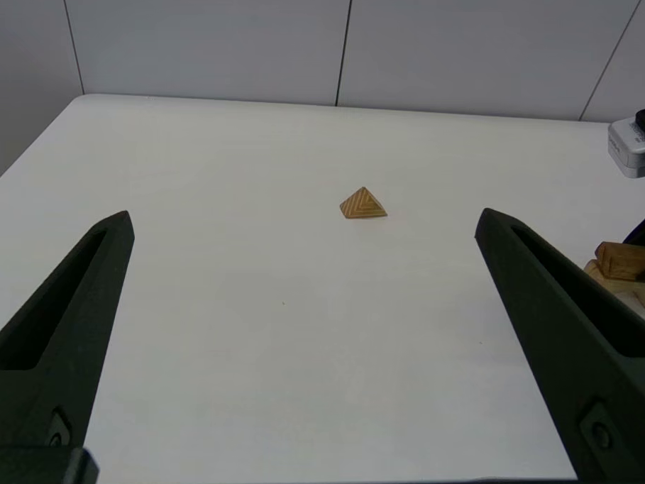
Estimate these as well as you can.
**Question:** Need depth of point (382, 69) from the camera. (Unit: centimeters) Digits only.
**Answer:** 70.0

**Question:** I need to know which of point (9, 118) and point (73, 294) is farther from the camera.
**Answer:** point (9, 118)

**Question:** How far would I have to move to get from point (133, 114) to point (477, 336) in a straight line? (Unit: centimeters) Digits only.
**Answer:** 53.4

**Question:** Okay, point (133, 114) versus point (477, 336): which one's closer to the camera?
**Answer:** point (477, 336)

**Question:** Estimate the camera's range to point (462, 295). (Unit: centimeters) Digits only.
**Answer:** 42.3

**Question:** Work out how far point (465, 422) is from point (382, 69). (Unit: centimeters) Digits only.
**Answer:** 53.7

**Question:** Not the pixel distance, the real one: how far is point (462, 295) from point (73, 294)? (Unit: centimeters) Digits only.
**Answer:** 38.3

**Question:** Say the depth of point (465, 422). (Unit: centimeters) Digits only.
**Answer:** 32.5

